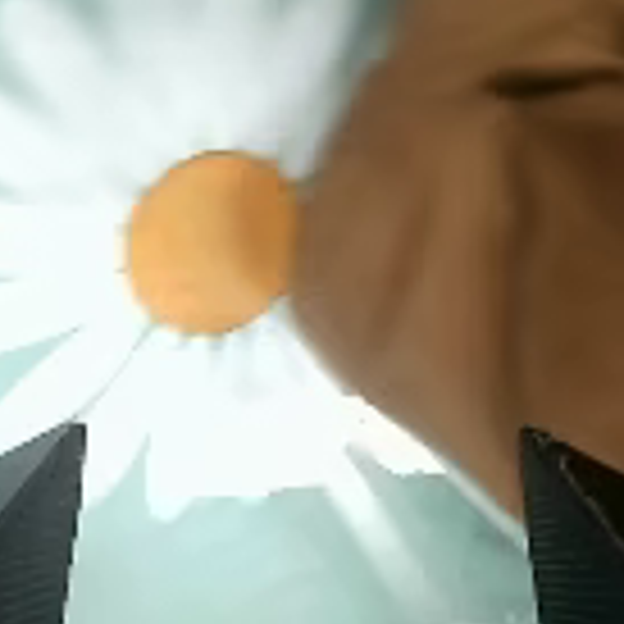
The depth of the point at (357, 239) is 22.7 cm.
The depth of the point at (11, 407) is 21.1 cm.
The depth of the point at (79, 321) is 21.1 cm.
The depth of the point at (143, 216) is 20.7 cm.
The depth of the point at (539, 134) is 23.8 cm.
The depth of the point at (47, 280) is 20.5 cm.
